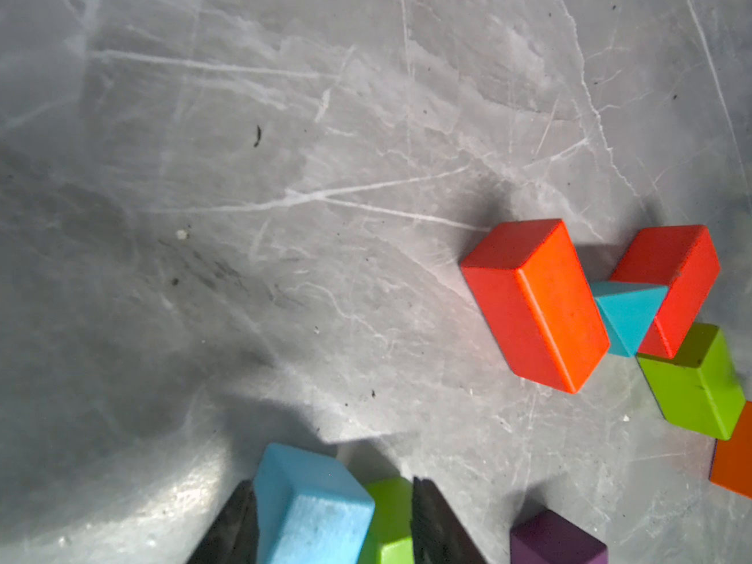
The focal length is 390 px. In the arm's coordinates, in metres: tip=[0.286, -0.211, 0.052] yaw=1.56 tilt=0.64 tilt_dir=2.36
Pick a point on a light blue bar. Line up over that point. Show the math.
Light blue bar: pixel (310, 537)
Going straight down, the gripper lands at: (322, 470)
Gap right in the picture ≈ -0.007 m
Gap up in the picture ≈ -0.012 m
Picture right, in the arm's axes = (cos(yaw), sin(yaw)) = (cos(1.56), sin(1.56)) = (0.011, 1.000)
Picture up, in the arm's axes = (-sin(yaw), cos(yaw)) = (-1.000, 0.011)
Move = gap right · picture right + gap up · picture up = -0.007 · (0.011, 1.000) + (-0.012) · (-1.000, 0.011) = (0.012, -0.007) m
New position = tip + move = (0.286, -0.211) + (0.012, -0.007) = (0.298, -0.218) m
Distance to move = √(0.012² + (-0.007)²) = 0.014 m
Lined up already (within 0.02 m)? 0.014 < 0.02, so yes
